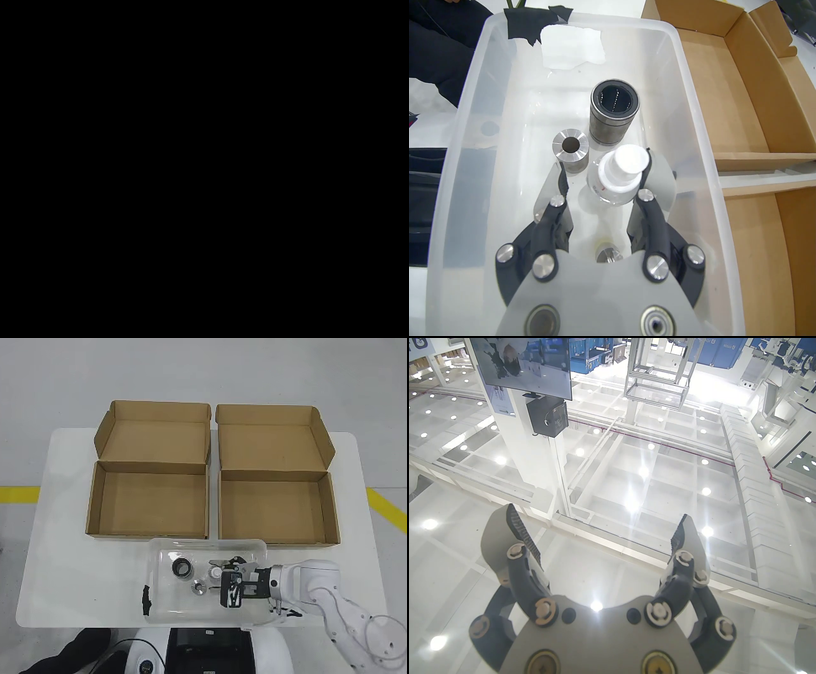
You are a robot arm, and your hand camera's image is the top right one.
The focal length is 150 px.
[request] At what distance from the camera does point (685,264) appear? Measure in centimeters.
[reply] It's roughly 6.4 cm from the lens.
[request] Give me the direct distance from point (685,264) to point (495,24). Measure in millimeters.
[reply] They're about 242 mm apart.
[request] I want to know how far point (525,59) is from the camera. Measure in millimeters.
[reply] The depth is 185 mm.
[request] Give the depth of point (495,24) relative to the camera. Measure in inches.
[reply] That's 5.4 in.
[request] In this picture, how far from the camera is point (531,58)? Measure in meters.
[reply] It's 0.183 m away.
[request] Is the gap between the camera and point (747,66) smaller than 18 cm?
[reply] no
